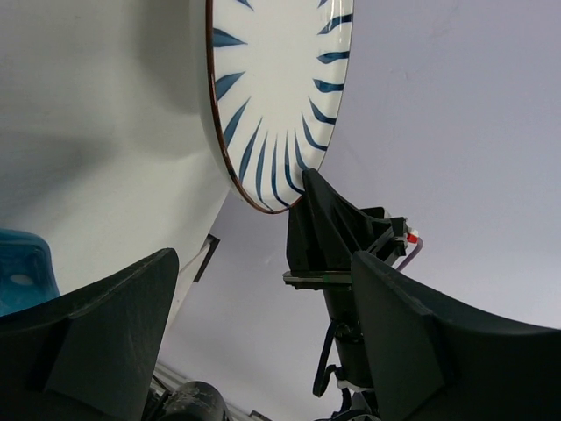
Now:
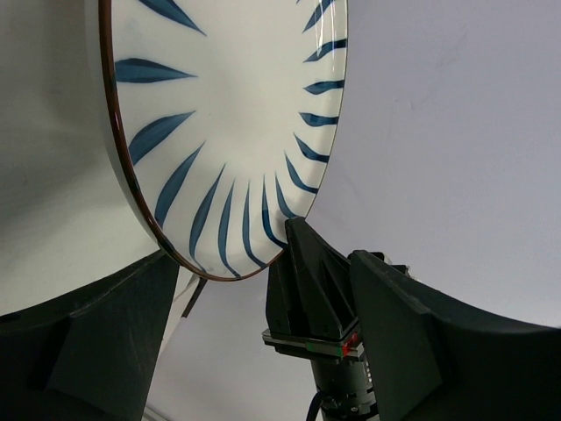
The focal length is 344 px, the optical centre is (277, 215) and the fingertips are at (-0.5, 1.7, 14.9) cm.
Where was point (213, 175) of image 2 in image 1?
[254, 126]
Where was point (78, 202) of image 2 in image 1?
[140, 152]
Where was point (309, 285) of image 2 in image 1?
[324, 225]
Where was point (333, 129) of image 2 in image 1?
[339, 95]
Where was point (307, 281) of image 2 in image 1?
[322, 222]
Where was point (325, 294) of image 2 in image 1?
[338, 231]
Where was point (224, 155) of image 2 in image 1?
[262, 110]
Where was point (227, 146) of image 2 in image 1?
[264, 103]
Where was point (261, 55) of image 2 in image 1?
[286, 28]
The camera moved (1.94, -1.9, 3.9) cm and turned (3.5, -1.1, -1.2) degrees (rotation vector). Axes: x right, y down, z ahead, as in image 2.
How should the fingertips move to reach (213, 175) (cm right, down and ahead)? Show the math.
Same point in image 1: (254, 126)
Lens distortion: small
With the camera's turn undone = (254, 126) rotated by (-3.5, 1.1, 1.2) degrees = (263, 148)
Shift in x = 263 - 213 = 50 px
Pixels from centre = 263 - 277 = -14 px
Depth = (focal length * move right - pixels from centre * move ahead) / shift = (344 * 1.94 - (-14) * 3.9) / 50 = (667.36 - (-54.6)) / 50 = 721.96 / 50 = 14.4 cm
Right of the camera = (x - centre x) * depth / focal length = (213 - 277) * 14.4 / 344 = -2.7 cm
Down from the camera = (y - centre y) * depth / focal length = (175 - 215) * 14.4 / 344 = -1.7 cm
From the fingertips = (right, down, depth) - fingertips = (-2.7, -1.7, 14.4) - (-0.5, 1.7, 14.9) = (-2.2, -3.4, -0.5) cm
Between the fingers? no
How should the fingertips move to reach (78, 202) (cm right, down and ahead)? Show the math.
Same point in image 1: (140, 152)
Lens distortion: small
With the camera's turn undone = (140, 152) rotated by (-3.5, 1.1, 1.2) degrees = (150, 171)
Shift in x = 150 - 78 = 72 px
Pixels from centre = 150 - 277 = -127 px
Depth = (focal length * move right - pixels from centre * move ahead) / shift = (344 * 1.94 - (-127) * 3.9) / 72 = (667.36 - (-495.3)) / 72 = 1162.66 / 72 = 16.1 cm
Right of the camera = (x - centre x) * depth / focal length = (78 - 277) * 16.1 / 344 = -9.3 cm
Down from the camera = (y - centre y) * depth / focal length = (202 - 215) * 16.1 / 344 = -0.6 cm
From the fingertips = (right, down, depth) - fingertips = (-9.3, -0.6, 16.1) - (-0.5, 1.7, 14.9) = (-8.8, -2.3, 1.2) cm
Between the fingers? no
